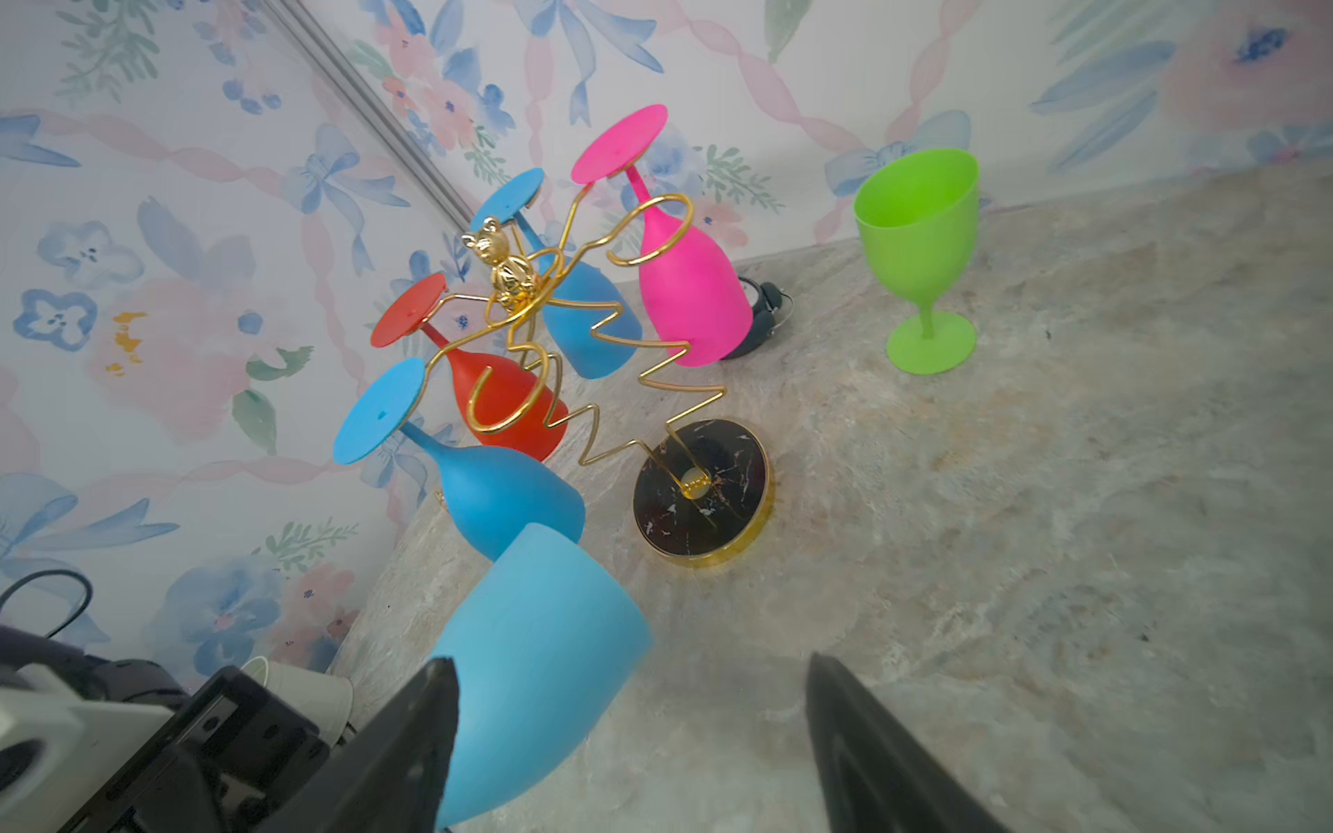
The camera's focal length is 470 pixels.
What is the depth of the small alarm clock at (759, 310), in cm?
52.9
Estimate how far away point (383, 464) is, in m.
0.790
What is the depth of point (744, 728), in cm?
36.8
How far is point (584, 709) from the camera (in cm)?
19.6
